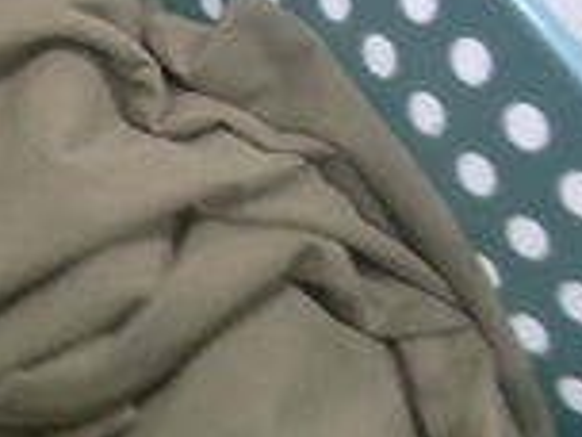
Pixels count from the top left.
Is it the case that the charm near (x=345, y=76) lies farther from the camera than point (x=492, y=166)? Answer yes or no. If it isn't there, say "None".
None
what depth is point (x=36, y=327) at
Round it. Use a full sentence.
The scene depth at point (x=36, y=327) is 13 cm.
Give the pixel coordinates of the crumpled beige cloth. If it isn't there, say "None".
(x=109, y=350)
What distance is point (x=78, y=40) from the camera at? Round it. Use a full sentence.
Point (x=78, y=40) has a depth from the camera of 15 cm.
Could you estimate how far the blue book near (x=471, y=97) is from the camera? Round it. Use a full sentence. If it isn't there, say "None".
None
